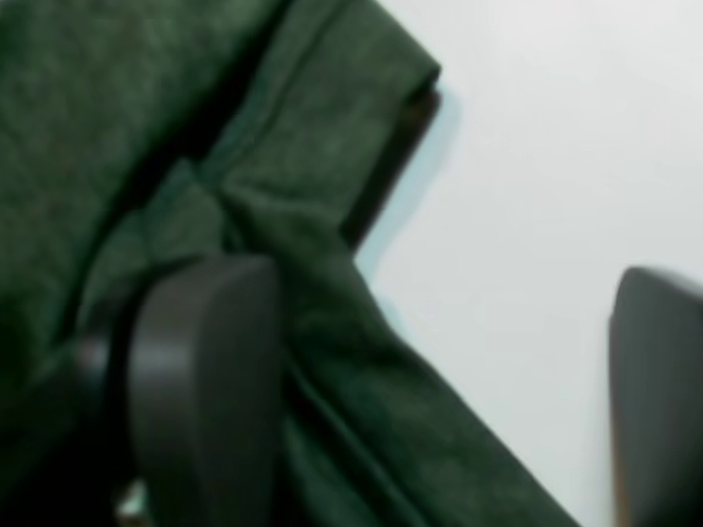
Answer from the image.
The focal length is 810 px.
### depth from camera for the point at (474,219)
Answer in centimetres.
It's about 12.8cm away.

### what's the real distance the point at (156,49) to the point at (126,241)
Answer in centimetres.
Straight line: 2.8cm.

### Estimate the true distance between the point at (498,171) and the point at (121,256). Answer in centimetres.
Best guess: 5.9cm.

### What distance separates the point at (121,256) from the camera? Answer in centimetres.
It's about 12.6cm away.

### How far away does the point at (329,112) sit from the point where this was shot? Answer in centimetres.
Roughly 12.4cm from the viewpoint.

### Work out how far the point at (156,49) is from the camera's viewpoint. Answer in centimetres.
The camera is 12.6cm from the point at (156,49).

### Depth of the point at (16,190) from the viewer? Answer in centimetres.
It's roughly 12.8cm from the lens.

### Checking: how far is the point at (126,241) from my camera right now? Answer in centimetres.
Depth: 12.7cm.

